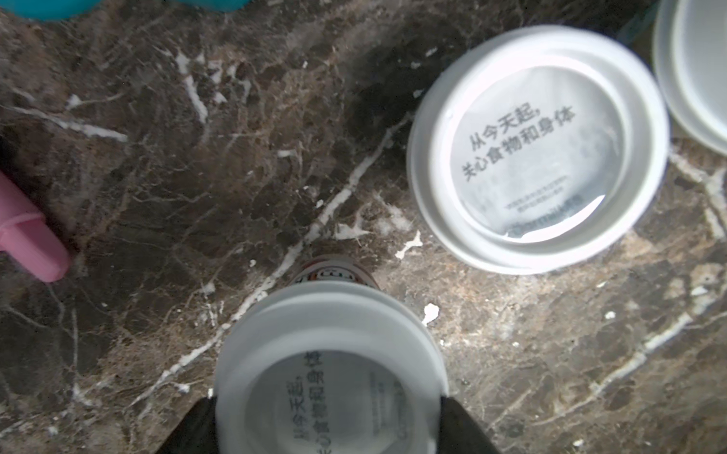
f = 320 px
Has the spot at pixel (x=99, y=115) got more than 300mm of space between it and the camera? Reply YES or NO. NO.
From this vantage point, how far off is the spot at pixel (x=118, y=139) (mm)? Use a full sentence. The distance from the camera to the spot at pixel (x=118, y=139) comes out to 188mm.
Say which is more distant from the camera: the spot at pixel (x=126, y=146) or the spot at pixel (x=593, y=49). Use a full sentence. Given the spot at pixel (x=126, y=146) and the spot at pixel (x=593, y=49), the farther one from the lens is the spot at pixel (x=126, y=146).
Need depth of the spot at pixel (x=507, y=84) from the camera. Use mm. Tell me briefly. The depth of the spot at pixel (x=507, y=84) is 106mm.
what depth is the spot at pixel (x=689, y=106) at
Use mm. Use a full sentence. The spot at pixel (x=689, y=106) appears at a camera distance of 105mm.
